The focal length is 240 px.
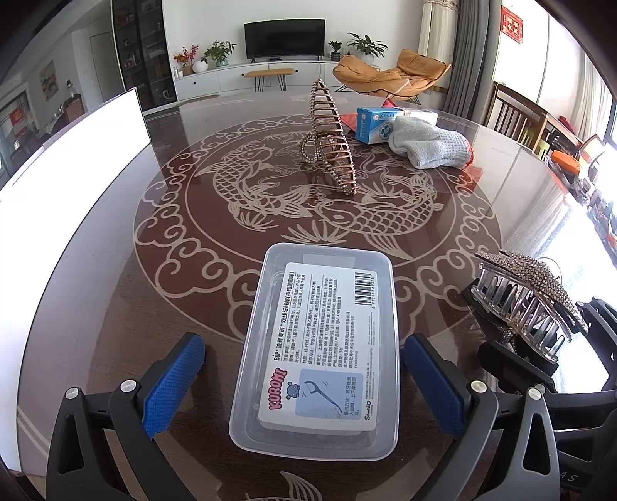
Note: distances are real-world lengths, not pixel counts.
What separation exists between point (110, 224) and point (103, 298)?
90mm

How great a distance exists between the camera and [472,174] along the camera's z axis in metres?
0.222

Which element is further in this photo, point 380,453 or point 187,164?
point 187,164

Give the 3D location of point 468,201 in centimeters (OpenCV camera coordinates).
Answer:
(16.5, -6.5, 18.6)

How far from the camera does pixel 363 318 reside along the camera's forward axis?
0.087 metres

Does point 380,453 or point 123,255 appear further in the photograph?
point 123,255

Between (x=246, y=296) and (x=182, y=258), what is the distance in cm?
5.7

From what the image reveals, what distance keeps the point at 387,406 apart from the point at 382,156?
0.777ft

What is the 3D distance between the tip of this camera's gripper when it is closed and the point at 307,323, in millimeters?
46

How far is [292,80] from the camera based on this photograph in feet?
6.495

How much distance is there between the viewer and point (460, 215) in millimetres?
173

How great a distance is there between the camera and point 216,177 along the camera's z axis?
0.201 meters

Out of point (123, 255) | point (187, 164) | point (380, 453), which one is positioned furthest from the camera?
point (187, 164)

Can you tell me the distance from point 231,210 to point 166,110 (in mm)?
495

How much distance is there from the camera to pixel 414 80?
1.262 m

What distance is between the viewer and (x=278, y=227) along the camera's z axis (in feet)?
0.526

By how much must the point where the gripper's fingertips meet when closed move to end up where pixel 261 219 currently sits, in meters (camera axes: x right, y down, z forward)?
(-0.029, -0.069, 0.035)

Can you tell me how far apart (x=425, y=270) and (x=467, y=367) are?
6.8 cm

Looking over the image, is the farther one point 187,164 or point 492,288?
point 187,164

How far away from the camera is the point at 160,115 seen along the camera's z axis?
15.53 inches

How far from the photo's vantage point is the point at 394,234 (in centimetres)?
15.7

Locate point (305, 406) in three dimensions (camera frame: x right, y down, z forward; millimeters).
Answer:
(1, 46, 69)

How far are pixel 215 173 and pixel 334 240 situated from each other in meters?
0.139

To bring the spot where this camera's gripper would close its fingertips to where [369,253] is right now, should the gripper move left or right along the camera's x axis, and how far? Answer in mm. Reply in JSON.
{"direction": "right", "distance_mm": 31}

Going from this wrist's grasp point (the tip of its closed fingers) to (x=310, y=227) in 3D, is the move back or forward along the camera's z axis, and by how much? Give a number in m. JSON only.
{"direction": "forward", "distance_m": 0.030}

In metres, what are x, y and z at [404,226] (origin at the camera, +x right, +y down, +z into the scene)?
(0.076, -0.031, 0.163)

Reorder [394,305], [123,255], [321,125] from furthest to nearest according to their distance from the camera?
[321,125]
[123,255]
[394,305]
